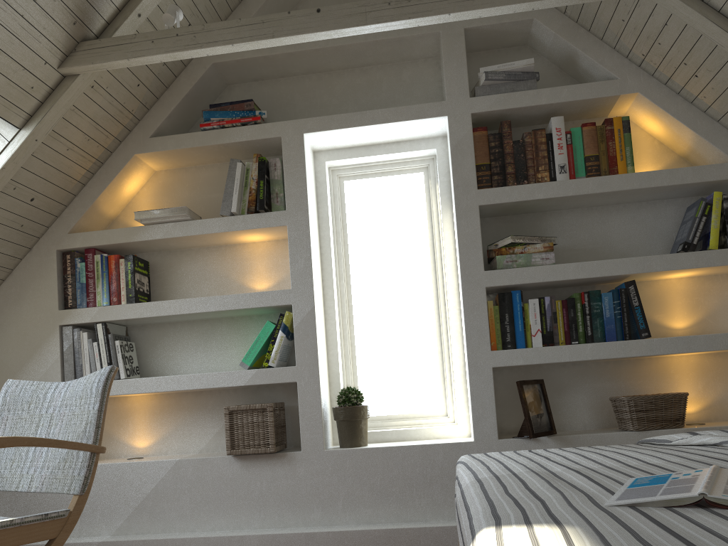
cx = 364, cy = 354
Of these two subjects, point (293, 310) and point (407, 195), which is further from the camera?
point (407, 195)

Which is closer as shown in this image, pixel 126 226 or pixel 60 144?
pixel 60 144

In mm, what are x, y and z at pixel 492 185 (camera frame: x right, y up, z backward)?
(523, 689, -2548)

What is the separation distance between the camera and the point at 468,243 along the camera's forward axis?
2.51 m

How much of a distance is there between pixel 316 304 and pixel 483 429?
0.85 metres

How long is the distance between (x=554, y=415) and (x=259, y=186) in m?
1.56

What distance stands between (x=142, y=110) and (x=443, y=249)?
1431 millimetres

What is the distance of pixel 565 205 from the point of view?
260 cm

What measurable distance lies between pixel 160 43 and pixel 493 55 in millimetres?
1421

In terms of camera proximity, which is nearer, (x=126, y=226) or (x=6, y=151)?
(x=6, y=151)

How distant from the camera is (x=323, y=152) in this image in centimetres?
282

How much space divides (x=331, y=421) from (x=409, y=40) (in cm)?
165

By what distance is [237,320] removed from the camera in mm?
2824

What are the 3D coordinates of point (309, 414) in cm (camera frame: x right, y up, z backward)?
(-22, -24, -255)

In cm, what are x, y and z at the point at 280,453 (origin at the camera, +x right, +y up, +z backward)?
(-34, -41, -256)

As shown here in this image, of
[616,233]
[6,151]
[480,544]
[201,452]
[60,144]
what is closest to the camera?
[480,544]

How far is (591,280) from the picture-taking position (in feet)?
8.24

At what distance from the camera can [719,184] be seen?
2.46m

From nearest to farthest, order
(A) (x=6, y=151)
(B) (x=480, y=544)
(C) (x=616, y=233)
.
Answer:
(B) (x=480, y=544), (A) (x=6, y=151), (C) (x=616, y=233)

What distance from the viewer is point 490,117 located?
259cm

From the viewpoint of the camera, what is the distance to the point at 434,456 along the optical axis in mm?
2482

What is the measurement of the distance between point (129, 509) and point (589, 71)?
2636mm

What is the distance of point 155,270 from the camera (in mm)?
2885
